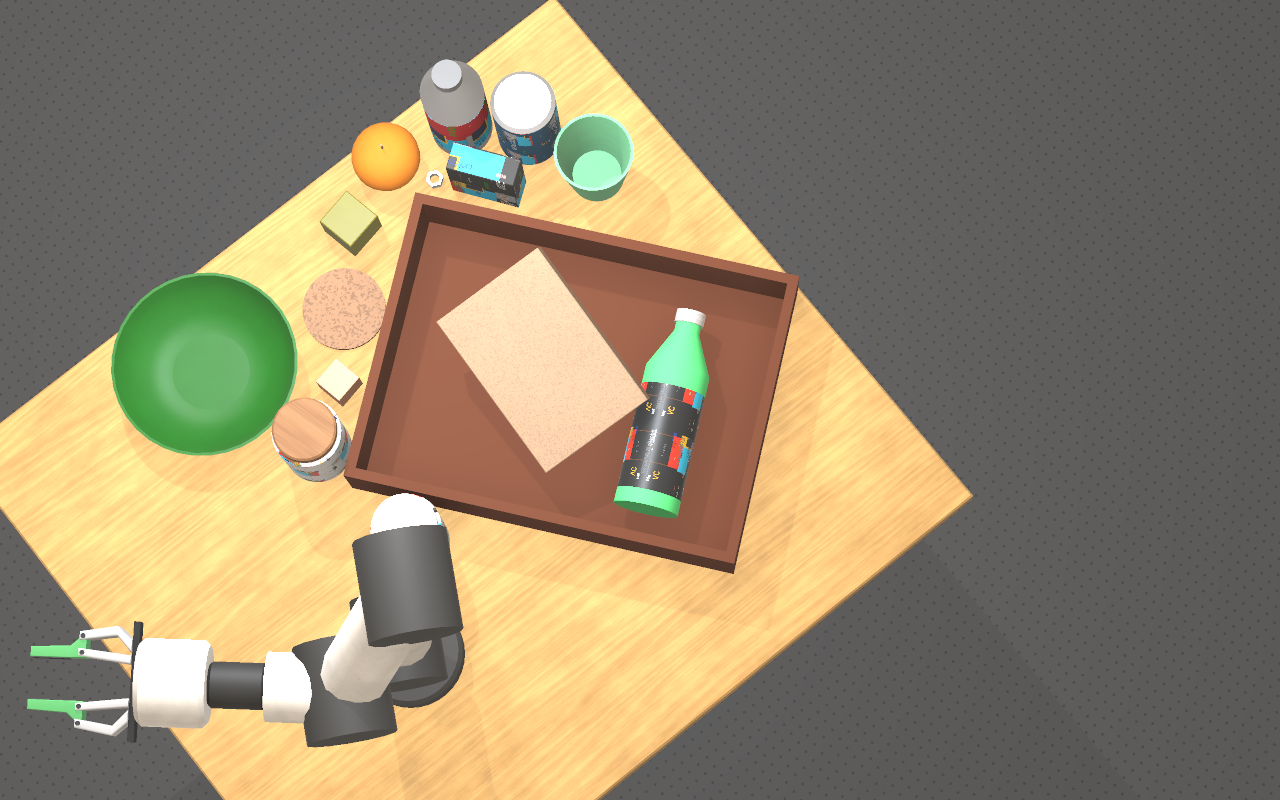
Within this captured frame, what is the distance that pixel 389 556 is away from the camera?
2.49 m

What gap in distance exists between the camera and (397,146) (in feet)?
9.90

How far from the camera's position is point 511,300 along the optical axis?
293.8 centimetres

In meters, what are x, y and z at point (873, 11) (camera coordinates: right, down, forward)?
(0.303, -0.505, 3.824)

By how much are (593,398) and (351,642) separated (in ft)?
1.57

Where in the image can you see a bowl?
(204,364)

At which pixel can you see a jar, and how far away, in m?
(311,439), 2.906 m

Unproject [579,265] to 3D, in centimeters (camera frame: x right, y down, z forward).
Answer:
(-6.3, -13.9, 305.0)

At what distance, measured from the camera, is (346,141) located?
149.93 inches

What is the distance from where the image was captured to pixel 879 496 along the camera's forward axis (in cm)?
299.7

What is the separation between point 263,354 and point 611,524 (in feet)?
1.32

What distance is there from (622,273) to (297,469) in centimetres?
39.5

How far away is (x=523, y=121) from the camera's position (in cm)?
295.8

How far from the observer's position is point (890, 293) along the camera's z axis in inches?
147.64

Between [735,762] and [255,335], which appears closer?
[255,335]

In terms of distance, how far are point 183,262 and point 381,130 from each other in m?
0.83

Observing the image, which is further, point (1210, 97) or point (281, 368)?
point (1210, 97)

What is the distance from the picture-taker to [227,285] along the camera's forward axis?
9.921ft

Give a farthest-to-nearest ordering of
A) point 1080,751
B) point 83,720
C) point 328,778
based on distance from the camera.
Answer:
point 1080,751 > point 328,778 > point 83,720
